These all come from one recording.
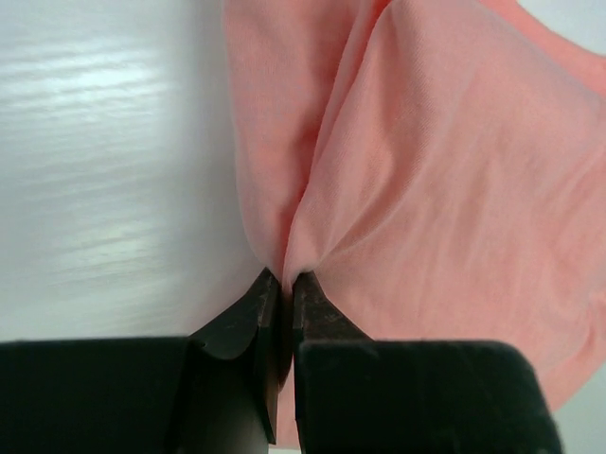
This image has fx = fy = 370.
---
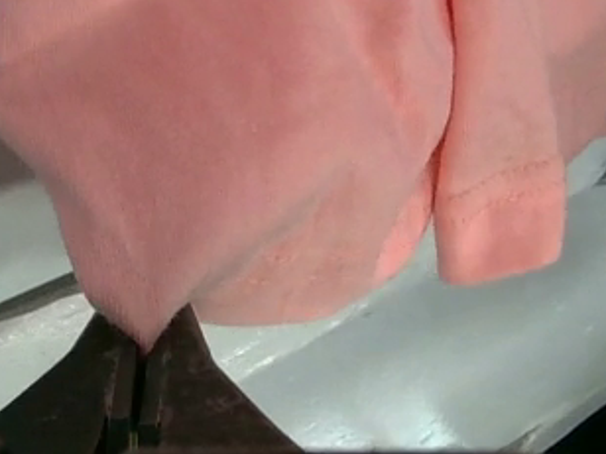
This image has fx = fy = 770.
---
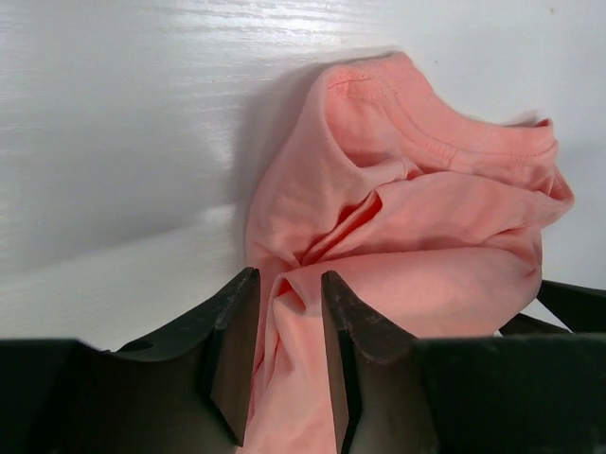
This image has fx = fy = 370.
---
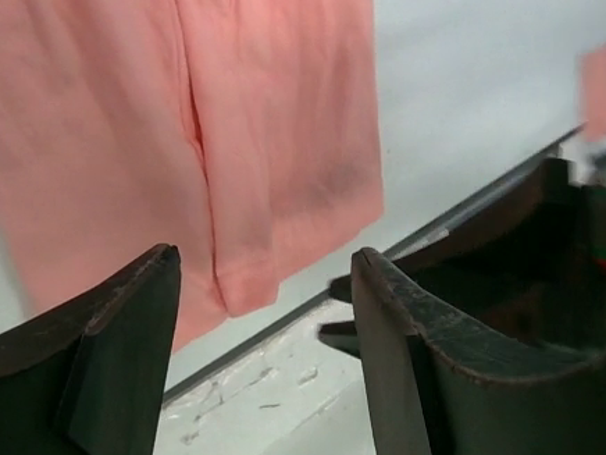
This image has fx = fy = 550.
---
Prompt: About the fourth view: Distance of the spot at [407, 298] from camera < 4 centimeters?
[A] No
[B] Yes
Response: [A]

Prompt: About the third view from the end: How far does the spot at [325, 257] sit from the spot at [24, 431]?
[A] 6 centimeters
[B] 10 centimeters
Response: [B]

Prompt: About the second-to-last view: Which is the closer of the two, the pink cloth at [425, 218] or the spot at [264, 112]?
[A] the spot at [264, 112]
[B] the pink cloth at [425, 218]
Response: [A]

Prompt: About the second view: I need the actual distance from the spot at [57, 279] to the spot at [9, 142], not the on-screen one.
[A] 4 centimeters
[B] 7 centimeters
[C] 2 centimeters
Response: [B]

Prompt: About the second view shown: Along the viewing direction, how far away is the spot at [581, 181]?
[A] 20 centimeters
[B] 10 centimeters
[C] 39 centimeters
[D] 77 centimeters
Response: [C]

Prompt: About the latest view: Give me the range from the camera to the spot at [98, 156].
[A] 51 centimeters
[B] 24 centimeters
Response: [B]

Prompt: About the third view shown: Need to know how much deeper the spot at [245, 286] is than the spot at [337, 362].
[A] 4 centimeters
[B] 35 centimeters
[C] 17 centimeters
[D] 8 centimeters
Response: [A]

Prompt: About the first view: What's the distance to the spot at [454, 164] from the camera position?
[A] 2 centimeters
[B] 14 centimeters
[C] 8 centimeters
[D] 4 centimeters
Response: [B]

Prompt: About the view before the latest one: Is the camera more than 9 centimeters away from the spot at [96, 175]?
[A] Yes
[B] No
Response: [A]

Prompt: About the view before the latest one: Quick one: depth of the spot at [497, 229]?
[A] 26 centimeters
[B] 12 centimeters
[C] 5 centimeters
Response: [A]

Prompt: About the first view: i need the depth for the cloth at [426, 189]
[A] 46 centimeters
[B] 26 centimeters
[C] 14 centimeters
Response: [C]

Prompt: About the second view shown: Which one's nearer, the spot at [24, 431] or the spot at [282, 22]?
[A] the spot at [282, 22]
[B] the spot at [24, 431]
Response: [B]

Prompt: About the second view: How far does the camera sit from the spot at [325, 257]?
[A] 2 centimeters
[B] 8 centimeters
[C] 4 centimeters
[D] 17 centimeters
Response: [D]

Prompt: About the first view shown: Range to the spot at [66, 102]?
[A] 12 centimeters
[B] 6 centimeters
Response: [A]

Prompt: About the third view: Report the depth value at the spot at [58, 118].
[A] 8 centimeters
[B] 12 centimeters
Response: [B]

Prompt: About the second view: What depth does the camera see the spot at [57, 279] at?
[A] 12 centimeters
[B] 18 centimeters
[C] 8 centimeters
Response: [B]

